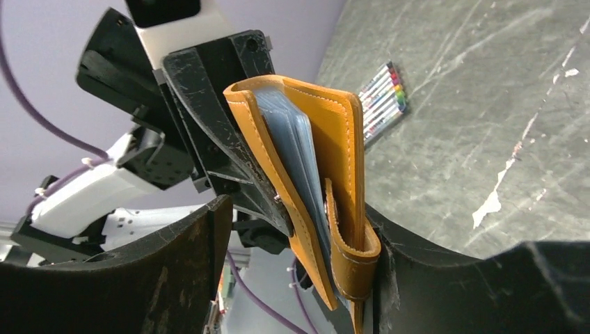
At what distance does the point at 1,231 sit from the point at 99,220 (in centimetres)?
44.4

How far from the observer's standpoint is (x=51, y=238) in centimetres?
38.0

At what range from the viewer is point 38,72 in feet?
1.842

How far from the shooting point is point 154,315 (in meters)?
0.068

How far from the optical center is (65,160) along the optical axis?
64.0cm

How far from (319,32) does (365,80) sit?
0.252 metres

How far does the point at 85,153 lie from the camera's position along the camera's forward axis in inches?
25.32

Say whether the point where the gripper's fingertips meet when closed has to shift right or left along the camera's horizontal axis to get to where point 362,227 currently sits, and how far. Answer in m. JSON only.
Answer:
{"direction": "right", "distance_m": 0.026}

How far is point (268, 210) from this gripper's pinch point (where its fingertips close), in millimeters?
24

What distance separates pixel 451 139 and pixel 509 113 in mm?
64

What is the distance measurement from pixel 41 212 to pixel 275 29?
536 millimetres

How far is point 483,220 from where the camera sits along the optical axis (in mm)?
280

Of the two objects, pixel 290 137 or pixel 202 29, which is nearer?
pixel 290 137

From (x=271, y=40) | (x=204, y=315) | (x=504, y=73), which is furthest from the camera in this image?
(x=271, y=40)

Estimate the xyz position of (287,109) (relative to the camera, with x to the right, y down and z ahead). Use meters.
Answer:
(-0.005, -0.020, 0.109)

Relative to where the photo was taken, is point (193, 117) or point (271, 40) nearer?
point (193, 117)

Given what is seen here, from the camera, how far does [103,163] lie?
327 millimetres

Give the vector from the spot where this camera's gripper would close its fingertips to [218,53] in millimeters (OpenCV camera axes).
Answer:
(-45, -88, 38)

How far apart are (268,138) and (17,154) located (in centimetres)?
75.1

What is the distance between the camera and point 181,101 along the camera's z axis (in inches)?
6.90

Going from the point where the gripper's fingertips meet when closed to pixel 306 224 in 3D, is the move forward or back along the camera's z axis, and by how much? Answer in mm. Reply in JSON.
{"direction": "back", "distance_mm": 28}

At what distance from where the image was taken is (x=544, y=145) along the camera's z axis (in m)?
0.250

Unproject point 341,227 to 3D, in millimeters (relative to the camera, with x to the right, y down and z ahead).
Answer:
(14, 21, 104)

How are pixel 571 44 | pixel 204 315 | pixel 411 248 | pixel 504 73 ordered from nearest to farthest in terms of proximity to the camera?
pixel 411 248 < pixel 204 315 < pixel 571 44 < pixel 504 73

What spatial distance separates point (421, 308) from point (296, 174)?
66mm

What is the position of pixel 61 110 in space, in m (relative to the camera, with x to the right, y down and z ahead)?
(-0.475, -0.110, 0.593)

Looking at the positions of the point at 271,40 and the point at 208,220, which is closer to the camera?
the point at 208,220
